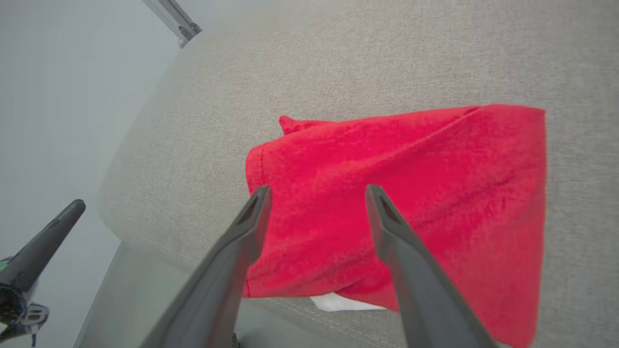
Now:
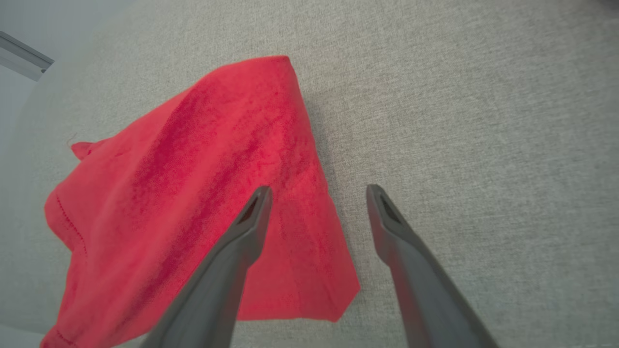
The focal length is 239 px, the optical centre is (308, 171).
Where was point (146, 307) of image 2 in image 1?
[330, 274]
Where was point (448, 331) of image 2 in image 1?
on the gripper
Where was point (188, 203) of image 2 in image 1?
[405, 203]
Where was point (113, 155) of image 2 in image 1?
[329, 139]
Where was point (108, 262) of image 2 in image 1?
[301, 225]
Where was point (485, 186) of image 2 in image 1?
out of view
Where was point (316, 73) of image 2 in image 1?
hidden
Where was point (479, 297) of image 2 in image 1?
out of view
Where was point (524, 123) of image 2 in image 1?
out of view
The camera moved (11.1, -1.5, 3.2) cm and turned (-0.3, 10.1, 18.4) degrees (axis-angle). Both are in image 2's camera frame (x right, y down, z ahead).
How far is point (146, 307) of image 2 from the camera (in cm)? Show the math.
Match in image 1: (330, 274)
Lens distortion: small
With the camera's turn undone = (330, 274) rotated by (0.3, -10.1, -18.4) degrees = (319, 266)
Disparity in x = 319 - 146 = 173 px
Pixels from centre = 319 - 308 = 11 px
Depth = (focal length × move right - pixels from centre × move ahead) / disparity = (239 × 11.1 - 11 × 3.2) / 173 = (2652.9 - 35.2) / 173 = 2617.7 / 173 = 15.1 cm
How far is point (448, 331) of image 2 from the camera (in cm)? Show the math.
Match in image 1: it moves with the camera, so can't triangulate
Depth ≈ 5.1 cm
